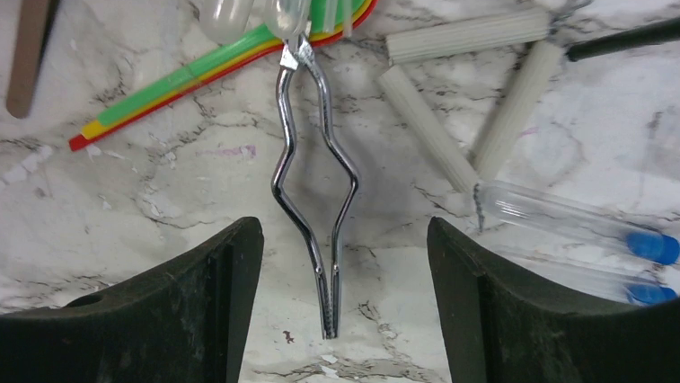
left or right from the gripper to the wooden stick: Left
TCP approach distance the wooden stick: 54 millimetres
